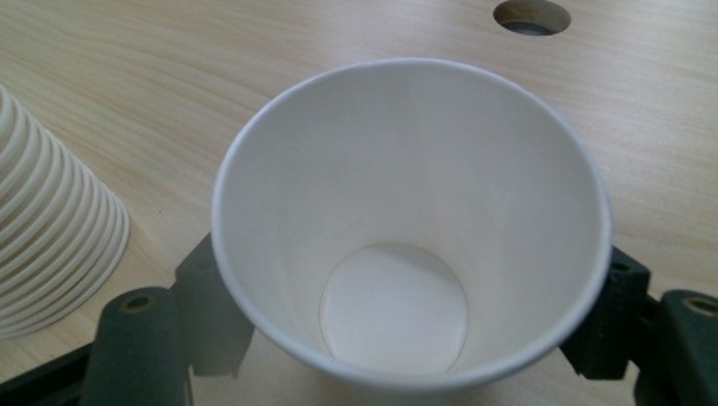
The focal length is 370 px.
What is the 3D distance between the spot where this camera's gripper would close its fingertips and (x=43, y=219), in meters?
0.115

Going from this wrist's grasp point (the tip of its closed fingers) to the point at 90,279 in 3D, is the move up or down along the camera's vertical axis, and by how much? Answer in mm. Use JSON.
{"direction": "down", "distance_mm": 24}

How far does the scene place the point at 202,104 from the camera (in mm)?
212

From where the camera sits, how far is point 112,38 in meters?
0.265

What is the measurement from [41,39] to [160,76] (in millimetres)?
121

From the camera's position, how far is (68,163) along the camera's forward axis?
13.6 cm

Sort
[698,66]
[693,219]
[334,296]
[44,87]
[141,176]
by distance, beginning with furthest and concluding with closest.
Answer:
[44,87] > [698,66] > [141,176] > [693,219] > [334,296]

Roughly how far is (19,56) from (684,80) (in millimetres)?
419

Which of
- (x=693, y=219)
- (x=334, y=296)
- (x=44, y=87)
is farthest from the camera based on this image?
(x=44, y=87)

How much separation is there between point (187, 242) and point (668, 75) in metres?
0.261

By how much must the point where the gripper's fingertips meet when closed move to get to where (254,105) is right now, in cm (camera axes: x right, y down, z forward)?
(-6.7, -6.1, 9.5)

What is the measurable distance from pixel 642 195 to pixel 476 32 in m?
0.141

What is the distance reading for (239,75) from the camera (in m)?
0.227

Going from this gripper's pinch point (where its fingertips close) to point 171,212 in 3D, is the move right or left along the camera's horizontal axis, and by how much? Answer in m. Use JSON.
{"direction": "left", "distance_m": 0.094}

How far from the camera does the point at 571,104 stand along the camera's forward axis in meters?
0.192

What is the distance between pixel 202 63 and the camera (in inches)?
9.32

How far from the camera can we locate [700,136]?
0.569 feet

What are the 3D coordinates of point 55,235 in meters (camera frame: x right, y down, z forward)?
(-0.106, 0.012, 0.127)

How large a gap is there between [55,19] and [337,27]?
0.227 m

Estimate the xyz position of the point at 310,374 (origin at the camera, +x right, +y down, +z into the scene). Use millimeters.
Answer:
(-15, 56, 119)

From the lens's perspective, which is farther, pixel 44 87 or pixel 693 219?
pixel 44 87

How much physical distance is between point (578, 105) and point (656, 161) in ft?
0.149

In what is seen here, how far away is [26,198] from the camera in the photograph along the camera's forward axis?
0.384 feet

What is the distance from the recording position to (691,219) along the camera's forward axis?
0.487ft

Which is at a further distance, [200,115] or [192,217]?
[200,115]

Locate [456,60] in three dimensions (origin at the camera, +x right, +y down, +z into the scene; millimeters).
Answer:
(59, -86, 221)

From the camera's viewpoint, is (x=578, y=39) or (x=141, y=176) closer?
(x=141, y=176)
